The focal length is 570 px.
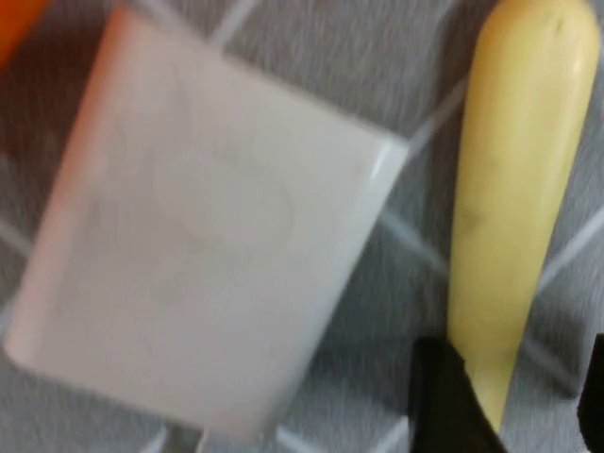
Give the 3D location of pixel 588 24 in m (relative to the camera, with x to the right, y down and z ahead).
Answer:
(0.046, -0.034, 0.092)

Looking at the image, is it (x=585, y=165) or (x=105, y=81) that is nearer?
(x=105, y=81)

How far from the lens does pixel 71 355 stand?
83mm

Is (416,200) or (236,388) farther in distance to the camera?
(416,200)

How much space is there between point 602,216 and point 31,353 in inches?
4.15

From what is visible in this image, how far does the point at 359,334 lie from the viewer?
4.60 inches

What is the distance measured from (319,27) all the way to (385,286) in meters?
0.050

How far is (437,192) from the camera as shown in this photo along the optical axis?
0.110 metres

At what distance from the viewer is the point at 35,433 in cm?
11.7

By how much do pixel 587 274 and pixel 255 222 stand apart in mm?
75

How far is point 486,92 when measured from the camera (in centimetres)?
9.6

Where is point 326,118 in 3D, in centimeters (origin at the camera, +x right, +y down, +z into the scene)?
(0.4, -1.6, 7.8)

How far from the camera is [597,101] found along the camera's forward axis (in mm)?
108

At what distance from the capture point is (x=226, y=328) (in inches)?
3.32

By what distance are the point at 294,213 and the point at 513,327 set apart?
0.180 ft

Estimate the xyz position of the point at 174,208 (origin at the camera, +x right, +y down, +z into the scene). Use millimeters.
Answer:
(-17, -4, 79)

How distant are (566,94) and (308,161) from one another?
0.047m

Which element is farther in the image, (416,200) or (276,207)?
(416,200)

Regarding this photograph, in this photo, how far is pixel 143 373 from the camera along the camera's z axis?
85 mm

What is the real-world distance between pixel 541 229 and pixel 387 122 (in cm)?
3.3

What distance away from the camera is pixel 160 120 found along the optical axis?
7.6cm
